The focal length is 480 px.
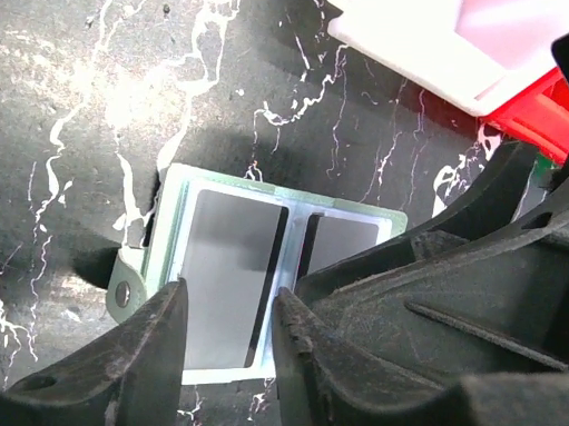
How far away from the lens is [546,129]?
32.1 cm

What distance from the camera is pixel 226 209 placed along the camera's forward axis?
22.6 cm

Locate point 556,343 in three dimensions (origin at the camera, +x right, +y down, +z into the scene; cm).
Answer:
(8.6, 4.2, 16.0)

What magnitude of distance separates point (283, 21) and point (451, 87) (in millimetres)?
96

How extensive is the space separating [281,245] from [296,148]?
0.167ft

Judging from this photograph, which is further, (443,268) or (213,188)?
(213,188)

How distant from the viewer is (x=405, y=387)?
0.237 feet

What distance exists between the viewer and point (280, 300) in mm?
131

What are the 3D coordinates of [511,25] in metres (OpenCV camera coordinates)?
(0.123, -0.103, 0.281)

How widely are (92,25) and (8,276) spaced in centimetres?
10.5

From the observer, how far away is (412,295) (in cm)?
16.2

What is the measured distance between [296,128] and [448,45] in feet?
0.277

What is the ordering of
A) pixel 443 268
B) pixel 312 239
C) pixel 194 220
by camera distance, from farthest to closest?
pixel 312 239, pixel 194 220, pixel 443 268

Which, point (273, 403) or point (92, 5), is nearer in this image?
point (92, 5)

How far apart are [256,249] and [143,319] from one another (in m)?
0.133

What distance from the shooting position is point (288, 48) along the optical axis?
0.242 metres

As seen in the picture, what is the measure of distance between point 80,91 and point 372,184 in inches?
6.74

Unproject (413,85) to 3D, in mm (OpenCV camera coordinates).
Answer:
(76, -76, 298)

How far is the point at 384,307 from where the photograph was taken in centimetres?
16.2

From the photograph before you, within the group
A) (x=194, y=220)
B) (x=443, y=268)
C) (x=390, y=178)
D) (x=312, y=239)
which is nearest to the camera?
(x=443, y=268)

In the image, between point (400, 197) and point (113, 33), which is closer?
point (113, 33)

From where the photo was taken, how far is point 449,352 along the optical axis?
0.163 meters

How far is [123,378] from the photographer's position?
74 millimetres
